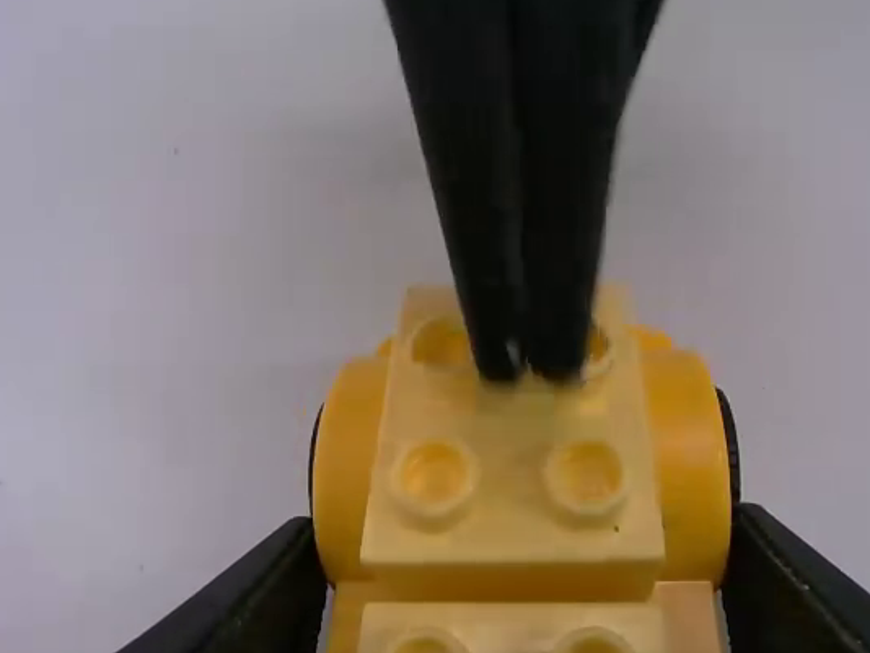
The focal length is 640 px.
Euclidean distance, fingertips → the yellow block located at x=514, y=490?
Measured at the fingertips, my distance to the yellow block located at x=514, y=490 is 0.033 metres.

